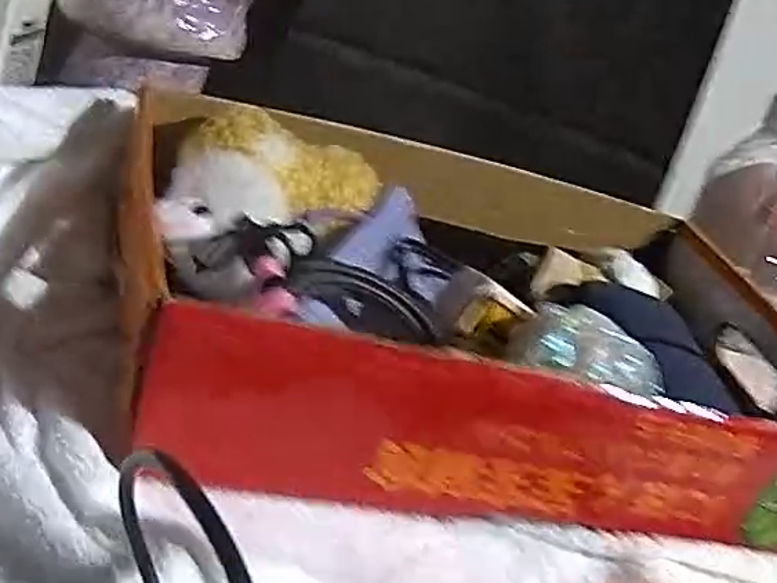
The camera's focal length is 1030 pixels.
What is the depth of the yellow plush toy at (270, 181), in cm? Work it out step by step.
Physical span ≈ 7.1 cm
Endpoints: (184, 142), (330, 209)
Span in the image = sqrt((330 - 184)^2 + (209 - 142)^2) = 161 px
Depth = focal length * physical span / span in the image = 1030 * 7.1 / 161 = 45.4 cm
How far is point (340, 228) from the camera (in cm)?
45.2
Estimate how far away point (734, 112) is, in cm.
66.3
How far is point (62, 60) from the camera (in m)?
0.598
